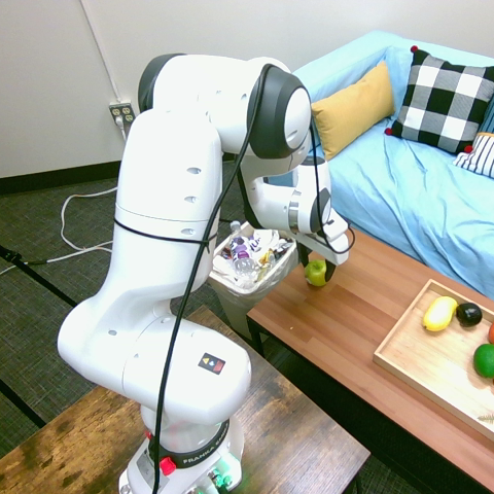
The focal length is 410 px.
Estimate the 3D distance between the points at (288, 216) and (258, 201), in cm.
7.0
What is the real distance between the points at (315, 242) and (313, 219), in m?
0.187
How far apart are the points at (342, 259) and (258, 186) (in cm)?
30.9
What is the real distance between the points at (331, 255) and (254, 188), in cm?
29.6
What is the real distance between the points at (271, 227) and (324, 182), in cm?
15.5
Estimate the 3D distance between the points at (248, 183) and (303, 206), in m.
0.129
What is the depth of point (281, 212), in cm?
84.7
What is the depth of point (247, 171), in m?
0.725
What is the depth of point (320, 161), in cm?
89.0
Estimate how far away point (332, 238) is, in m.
0.947
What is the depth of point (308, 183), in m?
0.860
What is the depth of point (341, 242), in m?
0.967
